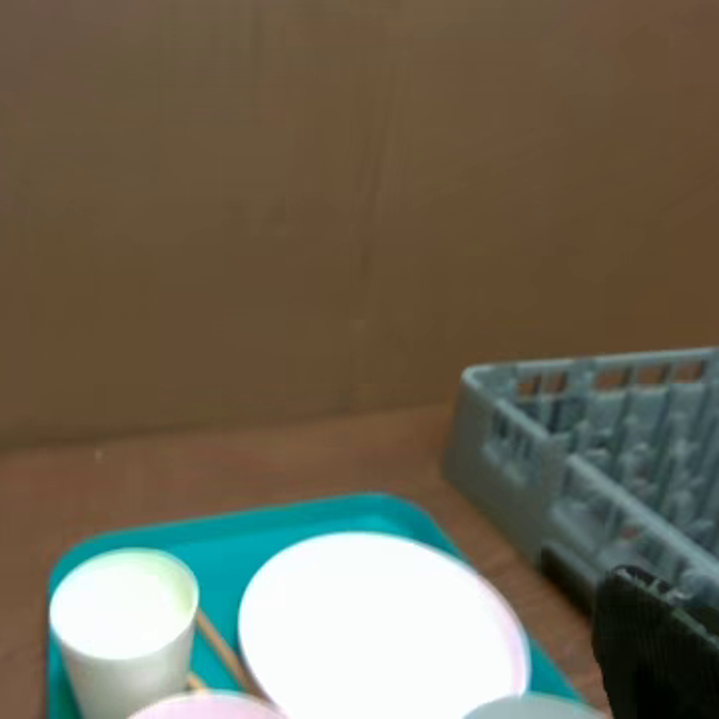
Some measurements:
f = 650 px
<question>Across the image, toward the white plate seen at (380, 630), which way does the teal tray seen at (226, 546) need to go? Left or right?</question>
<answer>right</answer>
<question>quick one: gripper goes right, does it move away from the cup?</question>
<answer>yes</answer>
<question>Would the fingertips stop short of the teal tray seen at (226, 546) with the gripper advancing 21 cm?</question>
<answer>yes</answer>
